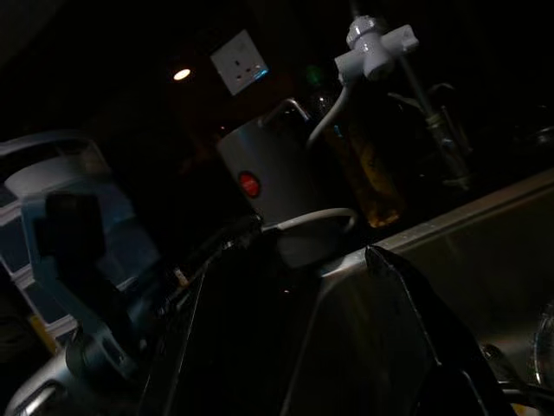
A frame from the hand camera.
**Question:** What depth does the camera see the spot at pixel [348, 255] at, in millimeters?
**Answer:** Around 528 millimeters.

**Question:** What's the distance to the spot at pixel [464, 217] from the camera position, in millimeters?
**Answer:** 463 millimeters or so.

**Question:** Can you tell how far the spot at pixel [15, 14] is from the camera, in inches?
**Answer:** 22.8 inches or so.

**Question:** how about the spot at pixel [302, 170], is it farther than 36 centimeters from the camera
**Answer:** yes

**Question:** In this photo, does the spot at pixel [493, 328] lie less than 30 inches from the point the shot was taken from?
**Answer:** yes

